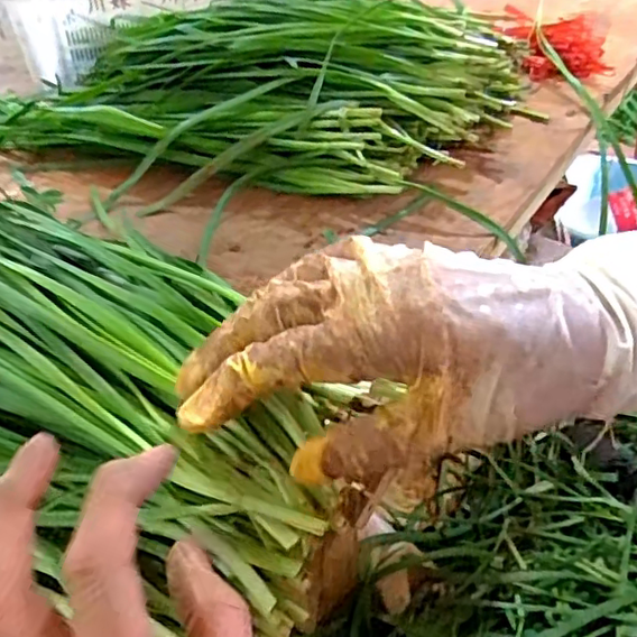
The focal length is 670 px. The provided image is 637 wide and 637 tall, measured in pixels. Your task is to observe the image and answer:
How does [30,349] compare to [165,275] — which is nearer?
[30,349]

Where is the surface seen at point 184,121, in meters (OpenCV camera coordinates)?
(-0.113, -0.167, 0.552)

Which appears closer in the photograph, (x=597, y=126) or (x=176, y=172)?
(x=176, y=172)

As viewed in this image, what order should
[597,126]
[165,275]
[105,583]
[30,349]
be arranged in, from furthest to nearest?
[597,126], [165,275], [30,349], [105,583]

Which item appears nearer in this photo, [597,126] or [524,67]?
[597,126]

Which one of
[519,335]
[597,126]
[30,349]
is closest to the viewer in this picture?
[519,335]

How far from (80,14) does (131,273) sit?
133.2cm

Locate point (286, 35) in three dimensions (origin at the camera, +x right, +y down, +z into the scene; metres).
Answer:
(-0.028, -0.244, 0.558)

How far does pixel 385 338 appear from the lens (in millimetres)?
211

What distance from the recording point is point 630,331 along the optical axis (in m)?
0.213

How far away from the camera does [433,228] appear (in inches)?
19.99

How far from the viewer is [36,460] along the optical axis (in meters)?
0.208

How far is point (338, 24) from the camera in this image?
552mm

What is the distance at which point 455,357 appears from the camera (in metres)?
0.211

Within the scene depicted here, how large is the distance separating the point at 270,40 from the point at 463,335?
0.419 metres

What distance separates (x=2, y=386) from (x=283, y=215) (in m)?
0.291

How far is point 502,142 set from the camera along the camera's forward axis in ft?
1.964

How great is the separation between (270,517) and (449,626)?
1.412 ft

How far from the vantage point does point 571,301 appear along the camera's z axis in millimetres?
219

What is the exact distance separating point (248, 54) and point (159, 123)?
0.097 meters

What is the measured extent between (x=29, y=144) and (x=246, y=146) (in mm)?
221

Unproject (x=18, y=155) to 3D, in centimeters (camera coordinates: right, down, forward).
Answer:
(-27.6, -15.0, 60.2)

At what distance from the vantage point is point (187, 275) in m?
0.315
